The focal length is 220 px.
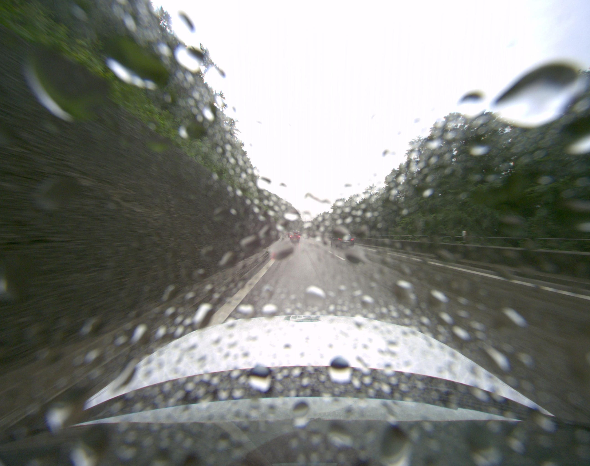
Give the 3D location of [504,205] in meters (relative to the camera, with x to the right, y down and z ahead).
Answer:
(17.94, -2.27, 19.26)

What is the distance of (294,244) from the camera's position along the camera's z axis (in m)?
36.5

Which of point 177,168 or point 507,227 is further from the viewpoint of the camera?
point 507,227

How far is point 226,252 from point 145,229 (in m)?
4.53

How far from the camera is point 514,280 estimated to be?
677cm

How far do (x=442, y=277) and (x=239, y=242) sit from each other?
9.03 m

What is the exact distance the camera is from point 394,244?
18541 millimetres

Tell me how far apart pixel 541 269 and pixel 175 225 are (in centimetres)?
1162

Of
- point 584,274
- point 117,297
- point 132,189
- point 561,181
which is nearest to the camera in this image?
point 117,297

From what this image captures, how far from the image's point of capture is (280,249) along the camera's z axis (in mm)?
20574

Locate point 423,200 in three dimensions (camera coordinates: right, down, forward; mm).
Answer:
(15328, -3820, 27246)

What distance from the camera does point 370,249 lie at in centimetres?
1943

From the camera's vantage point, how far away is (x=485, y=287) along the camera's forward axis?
5.91m

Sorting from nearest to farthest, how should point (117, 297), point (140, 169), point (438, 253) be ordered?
point (117, 297) < point (140, 169) < point (438, 253)

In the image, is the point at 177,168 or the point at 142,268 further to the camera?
the point at 177,168

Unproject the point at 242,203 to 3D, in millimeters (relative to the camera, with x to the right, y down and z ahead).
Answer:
(-3883, -1922, 15082)

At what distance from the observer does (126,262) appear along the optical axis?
13.0ft

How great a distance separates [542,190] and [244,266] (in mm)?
20489

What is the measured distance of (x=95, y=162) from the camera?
13.1 feet

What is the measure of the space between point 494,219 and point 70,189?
79.7 ft

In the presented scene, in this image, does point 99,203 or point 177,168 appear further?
point 177,168

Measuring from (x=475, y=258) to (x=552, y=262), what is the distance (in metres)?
3.14

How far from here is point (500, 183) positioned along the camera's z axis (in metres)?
18.4
